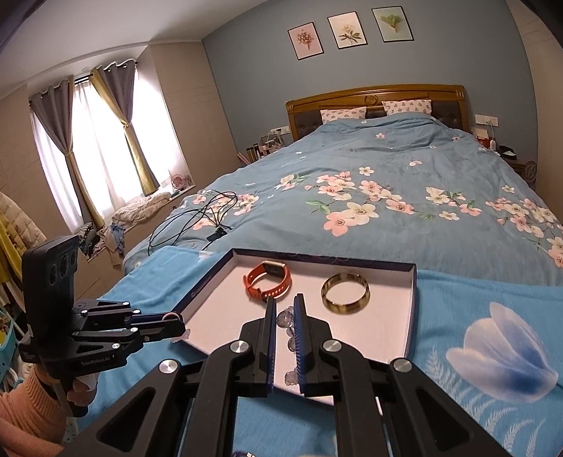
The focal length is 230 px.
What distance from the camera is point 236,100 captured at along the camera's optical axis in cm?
253.6

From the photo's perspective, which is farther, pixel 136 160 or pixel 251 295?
pixel 136 160

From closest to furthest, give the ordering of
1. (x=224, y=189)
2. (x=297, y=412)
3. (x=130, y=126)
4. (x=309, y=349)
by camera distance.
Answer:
(x=309, y=349) → (x=297, y=412) → (x=224, y=189) → (x=130, y=126)

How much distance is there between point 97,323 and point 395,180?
89.9 centimetres

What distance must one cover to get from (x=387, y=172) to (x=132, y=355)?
3.118ft

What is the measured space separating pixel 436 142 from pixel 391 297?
1.436m

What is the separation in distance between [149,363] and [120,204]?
247.9cm

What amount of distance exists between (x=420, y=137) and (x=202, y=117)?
2.353 m

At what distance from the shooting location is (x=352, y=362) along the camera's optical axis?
0.065 meters

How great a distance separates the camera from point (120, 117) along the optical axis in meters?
1.834

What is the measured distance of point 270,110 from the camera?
2405 mm

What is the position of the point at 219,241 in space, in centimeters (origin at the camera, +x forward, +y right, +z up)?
(65.8, -18.2, -3.6)

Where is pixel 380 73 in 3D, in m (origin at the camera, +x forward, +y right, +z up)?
(1.605, 0.896, 1.451)

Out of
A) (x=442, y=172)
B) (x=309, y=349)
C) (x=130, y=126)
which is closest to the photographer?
(x=309, y=349)

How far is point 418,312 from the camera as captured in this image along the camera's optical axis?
0.214 m

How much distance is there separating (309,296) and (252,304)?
0.267ft

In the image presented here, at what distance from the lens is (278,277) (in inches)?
13.37

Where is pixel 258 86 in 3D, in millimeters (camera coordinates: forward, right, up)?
(2290, -261, 1657)

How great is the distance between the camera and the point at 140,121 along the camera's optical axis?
2.056 metres

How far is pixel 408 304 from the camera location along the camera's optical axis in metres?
0.229

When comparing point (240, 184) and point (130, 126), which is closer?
point (240, 184)

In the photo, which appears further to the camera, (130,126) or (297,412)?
(130,126)

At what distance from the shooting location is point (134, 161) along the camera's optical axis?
6.970 ft
